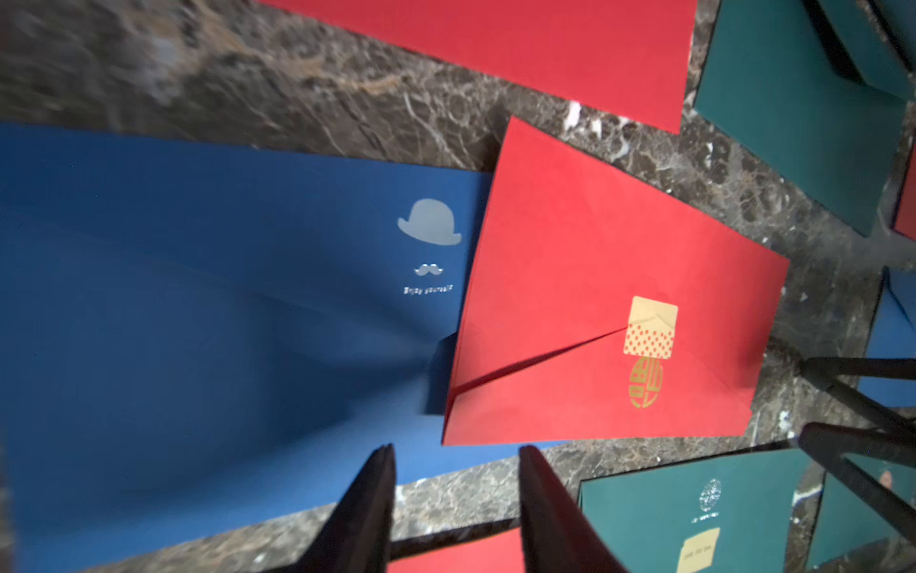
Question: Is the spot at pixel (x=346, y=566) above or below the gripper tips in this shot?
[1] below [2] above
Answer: [1]

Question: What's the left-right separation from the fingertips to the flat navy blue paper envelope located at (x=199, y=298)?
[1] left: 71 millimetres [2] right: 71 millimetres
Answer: [1]

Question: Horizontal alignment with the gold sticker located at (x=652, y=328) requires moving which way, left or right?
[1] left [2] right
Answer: [2]

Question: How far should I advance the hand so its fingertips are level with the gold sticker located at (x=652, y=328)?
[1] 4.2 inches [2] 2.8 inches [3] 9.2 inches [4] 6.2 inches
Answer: [2]

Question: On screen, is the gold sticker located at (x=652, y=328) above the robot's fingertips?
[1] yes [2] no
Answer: [1]

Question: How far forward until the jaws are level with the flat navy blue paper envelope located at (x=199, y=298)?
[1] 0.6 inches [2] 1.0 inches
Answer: [1]

